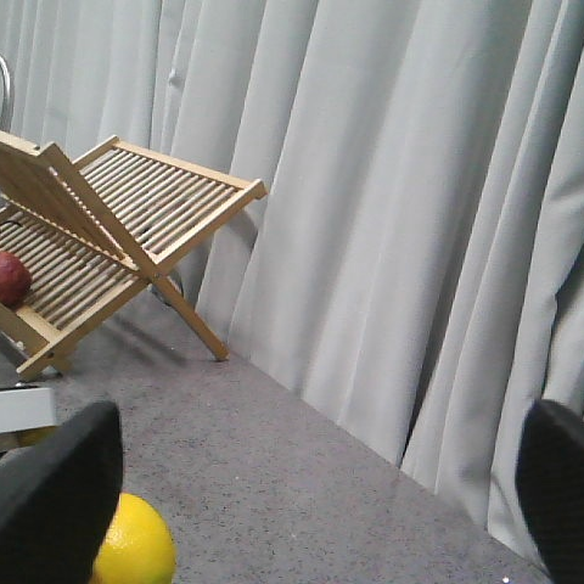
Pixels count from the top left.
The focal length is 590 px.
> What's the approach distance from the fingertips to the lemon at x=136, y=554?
approximately 17.9 cm
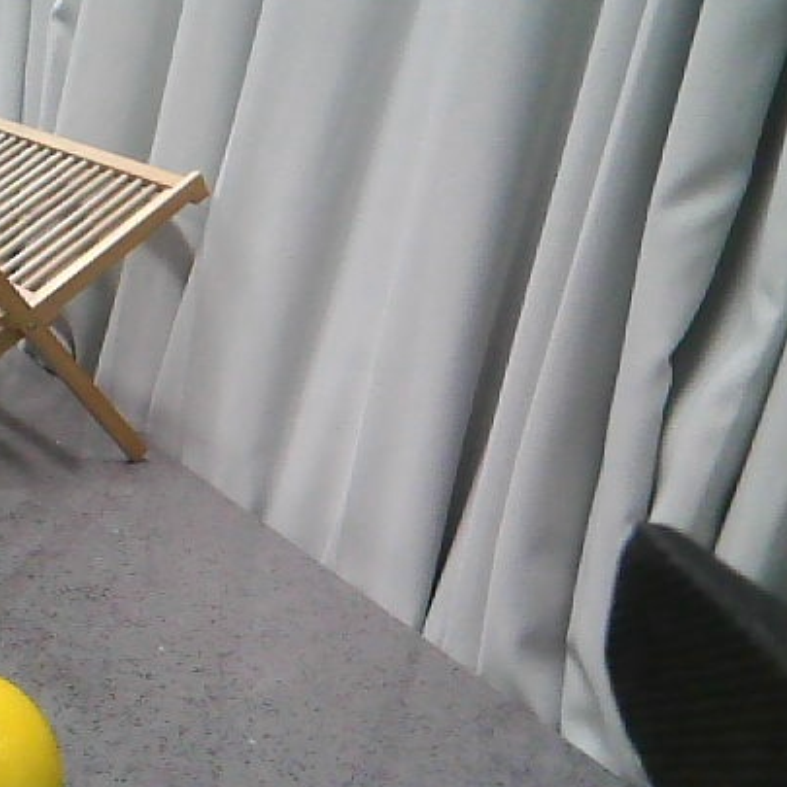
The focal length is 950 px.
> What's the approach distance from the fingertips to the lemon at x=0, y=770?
approximately 18.0 cm
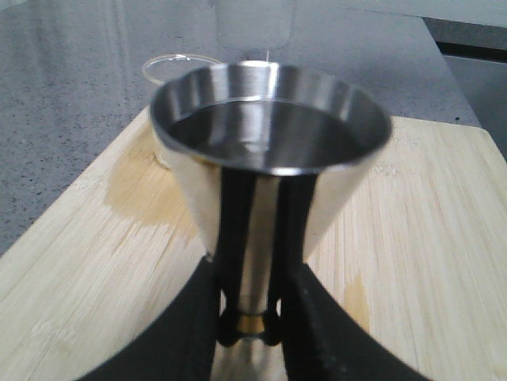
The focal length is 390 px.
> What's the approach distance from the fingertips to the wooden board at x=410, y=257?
approximately 7.9 cm
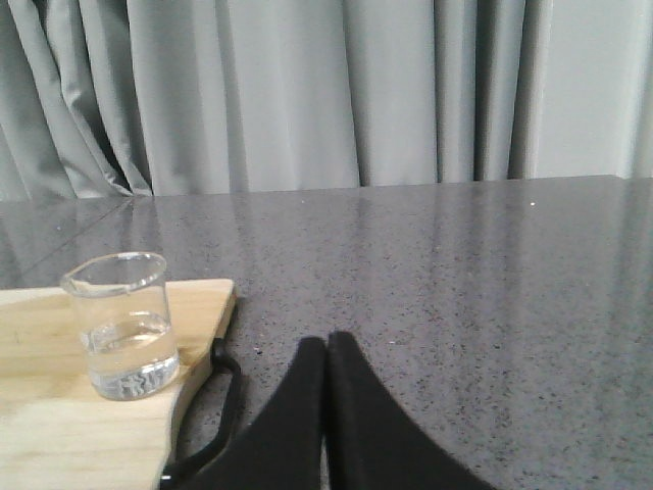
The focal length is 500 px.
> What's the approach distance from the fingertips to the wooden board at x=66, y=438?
approximately 8.3 cm
